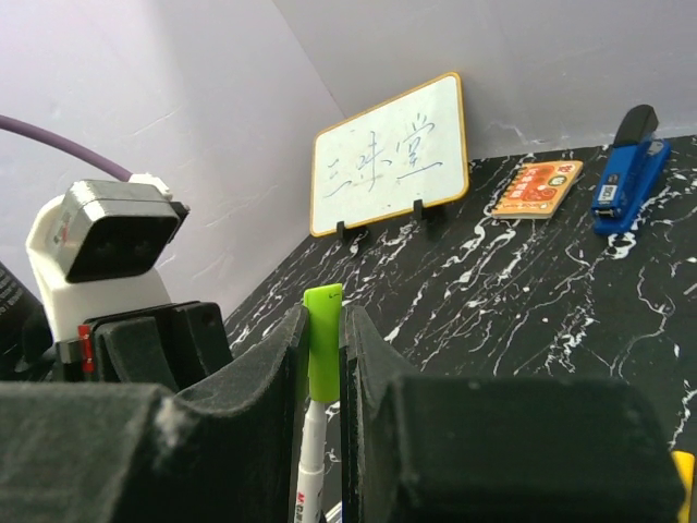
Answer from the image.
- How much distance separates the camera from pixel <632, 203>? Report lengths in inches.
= 16.8
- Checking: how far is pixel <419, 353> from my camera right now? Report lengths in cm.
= 44.7
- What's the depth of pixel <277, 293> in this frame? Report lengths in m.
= 0.736
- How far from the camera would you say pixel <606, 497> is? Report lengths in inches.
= 1.1
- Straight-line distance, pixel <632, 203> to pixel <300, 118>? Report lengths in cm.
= 61.2
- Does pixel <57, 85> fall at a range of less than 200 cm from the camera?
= Yes
